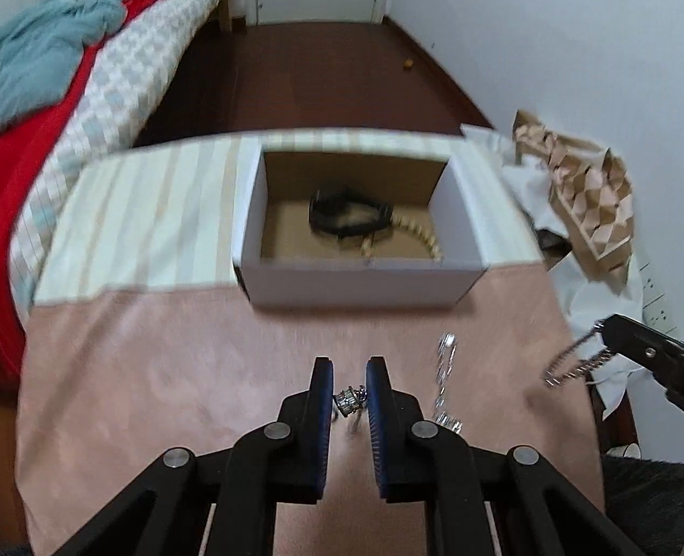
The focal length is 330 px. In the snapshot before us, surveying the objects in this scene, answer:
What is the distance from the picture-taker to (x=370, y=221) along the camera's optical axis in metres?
0.293

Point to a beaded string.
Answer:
[429,238]

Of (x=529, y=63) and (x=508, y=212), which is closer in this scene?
(x=508, y=212)

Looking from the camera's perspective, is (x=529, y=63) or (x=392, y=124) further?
(x=392, y=124)

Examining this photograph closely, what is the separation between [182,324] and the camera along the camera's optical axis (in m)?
0.254

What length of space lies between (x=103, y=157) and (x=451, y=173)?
18.22 inches

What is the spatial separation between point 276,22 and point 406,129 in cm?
145.8

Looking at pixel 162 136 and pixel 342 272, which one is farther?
pixel 162 136

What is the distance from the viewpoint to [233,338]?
254 millimetres

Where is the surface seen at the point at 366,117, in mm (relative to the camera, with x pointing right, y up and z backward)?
(92, 612, -1155)

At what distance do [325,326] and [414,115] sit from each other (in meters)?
1.213

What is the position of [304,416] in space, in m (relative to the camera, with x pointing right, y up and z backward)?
(-0.010, -0.037, -0.082)

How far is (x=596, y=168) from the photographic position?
0.636 metres

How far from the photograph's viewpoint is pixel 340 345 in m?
0.261

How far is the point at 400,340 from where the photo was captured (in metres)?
0.268

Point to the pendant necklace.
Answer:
(349, 401)

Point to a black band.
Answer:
(344, 214)

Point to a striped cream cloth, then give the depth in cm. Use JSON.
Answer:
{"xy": [146, 216], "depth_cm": 30.3}

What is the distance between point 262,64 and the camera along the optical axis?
1.332 metres

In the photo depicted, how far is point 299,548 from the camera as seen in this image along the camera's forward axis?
179 millimetres

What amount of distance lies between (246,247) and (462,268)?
0.510 feet
